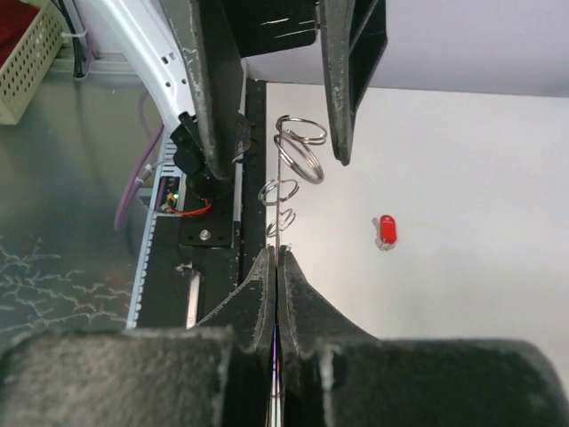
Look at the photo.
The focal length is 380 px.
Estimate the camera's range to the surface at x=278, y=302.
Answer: The image puts the surface at x=278, y=302 at a depth of 3.7 inches.
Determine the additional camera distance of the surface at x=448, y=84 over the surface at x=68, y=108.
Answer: The additional distance from the camera to the surface at x=448, y=84, beyond the surface at x=68, y=108, is 6.6 inches.
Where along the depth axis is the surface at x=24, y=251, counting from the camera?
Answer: The surface at x=24, y=251 has a depth from the camera of 19.1 inches.
